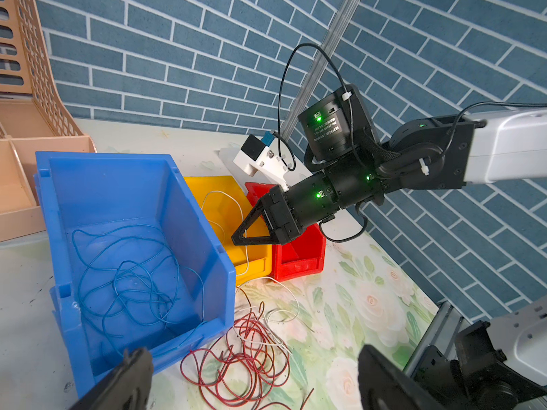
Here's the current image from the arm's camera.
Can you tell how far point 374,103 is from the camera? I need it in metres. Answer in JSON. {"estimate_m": 0.699}
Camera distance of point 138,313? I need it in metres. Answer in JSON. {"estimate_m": 0.266}
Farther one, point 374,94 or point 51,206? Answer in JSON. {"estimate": "point 374,94"}
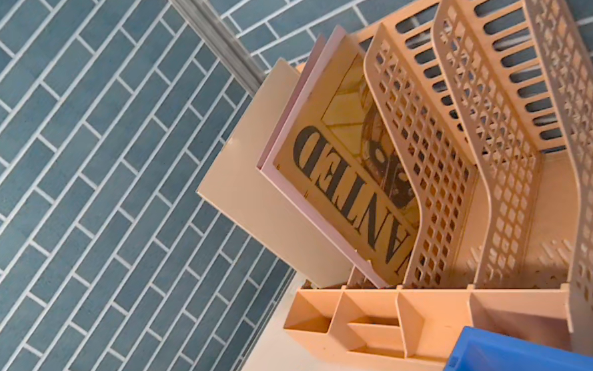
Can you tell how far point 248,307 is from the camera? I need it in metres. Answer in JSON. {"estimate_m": 0.869}
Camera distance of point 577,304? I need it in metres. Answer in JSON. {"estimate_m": 0.487}
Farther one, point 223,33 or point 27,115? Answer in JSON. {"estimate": "point 223,33"}
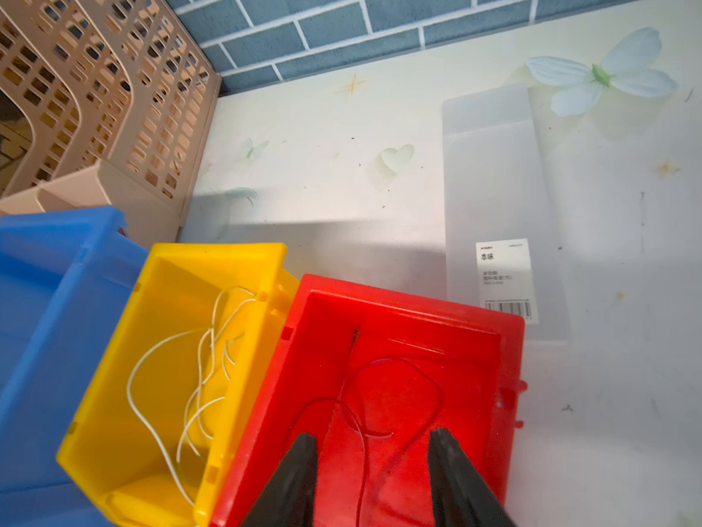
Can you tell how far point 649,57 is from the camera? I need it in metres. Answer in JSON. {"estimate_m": 0.253}
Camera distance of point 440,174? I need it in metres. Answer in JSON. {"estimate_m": 0.276}
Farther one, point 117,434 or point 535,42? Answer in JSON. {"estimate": "point 535,42"}
